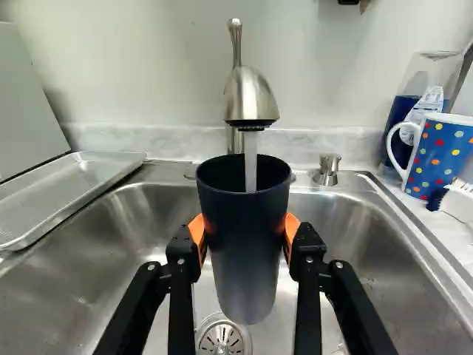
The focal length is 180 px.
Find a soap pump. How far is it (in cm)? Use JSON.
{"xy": [326, 169], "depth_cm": 37.2}
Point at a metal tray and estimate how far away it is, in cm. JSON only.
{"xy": [73, 188], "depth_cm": 39.1}
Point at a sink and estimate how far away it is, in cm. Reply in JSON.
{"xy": [369, 240], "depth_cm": 32.1}
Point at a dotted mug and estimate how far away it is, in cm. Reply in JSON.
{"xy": [440, 152], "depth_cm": 27.8}
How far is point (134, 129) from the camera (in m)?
0.480
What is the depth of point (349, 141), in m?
0.427
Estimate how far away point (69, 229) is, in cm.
29.0
